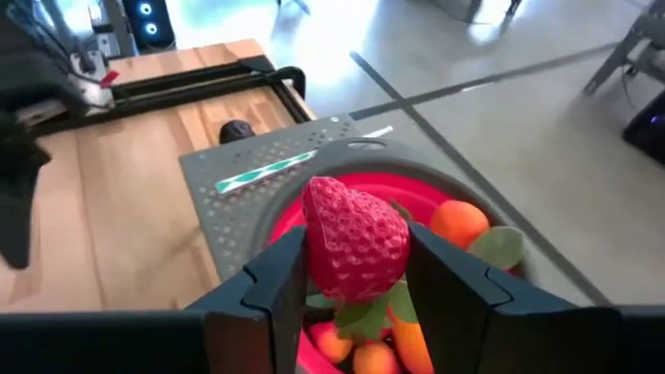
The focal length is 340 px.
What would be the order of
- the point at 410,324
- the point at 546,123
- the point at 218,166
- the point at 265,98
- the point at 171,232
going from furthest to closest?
the point at 546,123 > the point at 265,98 > the point at 171,232 > the point at 218,166 > the point at 410,324

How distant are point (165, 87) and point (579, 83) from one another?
291.7 cm

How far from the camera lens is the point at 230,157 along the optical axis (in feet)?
1.238

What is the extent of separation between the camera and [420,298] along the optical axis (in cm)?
9.1

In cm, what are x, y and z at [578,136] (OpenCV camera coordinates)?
(154.7, -30.4, 210.5)

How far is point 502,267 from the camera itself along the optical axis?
0.780 feet

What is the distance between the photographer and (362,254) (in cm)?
9.2

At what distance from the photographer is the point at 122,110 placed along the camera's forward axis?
1.904 ft

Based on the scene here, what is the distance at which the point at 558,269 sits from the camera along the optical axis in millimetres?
1487

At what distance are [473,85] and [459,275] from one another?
258.5cm

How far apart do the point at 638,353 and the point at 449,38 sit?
3.116m

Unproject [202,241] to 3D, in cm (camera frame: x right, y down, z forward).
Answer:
(-17.5, 7.7, 46.0)

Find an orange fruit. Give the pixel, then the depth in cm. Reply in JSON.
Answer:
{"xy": [458, 222], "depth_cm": 25.2}

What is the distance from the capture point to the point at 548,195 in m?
1.764

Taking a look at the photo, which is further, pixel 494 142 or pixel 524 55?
pixel 524 55

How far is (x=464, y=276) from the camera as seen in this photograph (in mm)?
70

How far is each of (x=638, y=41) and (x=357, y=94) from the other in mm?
1772

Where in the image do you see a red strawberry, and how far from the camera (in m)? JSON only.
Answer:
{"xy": [354, 239], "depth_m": 0.093}
